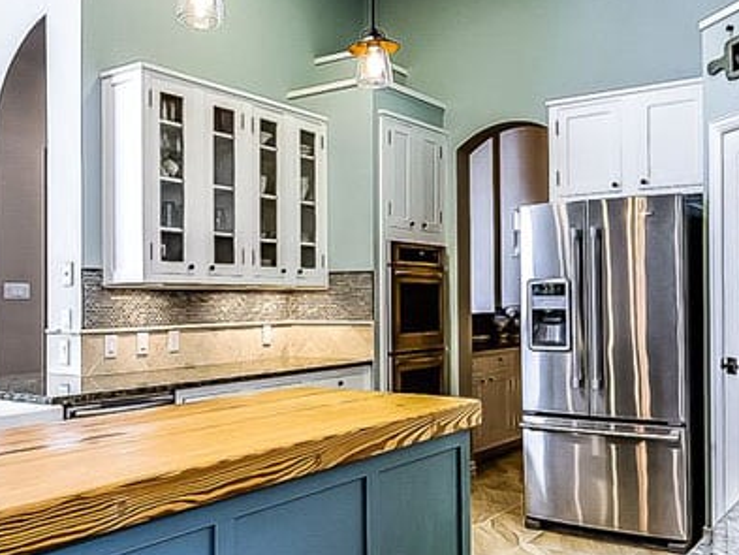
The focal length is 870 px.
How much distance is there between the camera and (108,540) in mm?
1534

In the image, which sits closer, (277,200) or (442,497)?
(442,497)

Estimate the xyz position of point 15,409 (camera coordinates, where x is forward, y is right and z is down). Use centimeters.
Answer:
(355, -149, 55)

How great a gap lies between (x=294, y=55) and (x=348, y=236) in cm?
134

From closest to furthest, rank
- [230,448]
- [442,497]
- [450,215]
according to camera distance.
[230,448]
[442,497]
[450,215]

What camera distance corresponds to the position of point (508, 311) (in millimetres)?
7752

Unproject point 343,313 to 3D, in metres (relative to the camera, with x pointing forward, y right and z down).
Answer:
(5.82, -0.19, 0.24)

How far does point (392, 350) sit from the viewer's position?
5689 mm

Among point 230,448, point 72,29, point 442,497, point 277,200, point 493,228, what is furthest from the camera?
point 493,228

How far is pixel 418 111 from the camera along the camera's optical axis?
6092mm

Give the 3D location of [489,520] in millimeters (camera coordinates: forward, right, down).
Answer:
(5062, 681, 1400)

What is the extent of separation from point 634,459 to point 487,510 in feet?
3.49

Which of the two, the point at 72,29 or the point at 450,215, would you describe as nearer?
the point at 72,29

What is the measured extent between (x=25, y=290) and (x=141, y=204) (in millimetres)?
1874

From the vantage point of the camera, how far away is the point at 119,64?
15.3 ft

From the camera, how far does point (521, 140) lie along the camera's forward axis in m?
8.05

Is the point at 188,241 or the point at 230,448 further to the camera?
the point at 188,241

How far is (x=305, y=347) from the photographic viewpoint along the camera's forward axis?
5.94 metres

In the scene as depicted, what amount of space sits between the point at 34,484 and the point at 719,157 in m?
4.01

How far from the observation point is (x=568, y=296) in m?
4.78

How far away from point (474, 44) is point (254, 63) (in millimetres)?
1584

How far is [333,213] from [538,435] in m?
1.98

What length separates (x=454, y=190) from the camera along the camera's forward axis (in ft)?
20.8
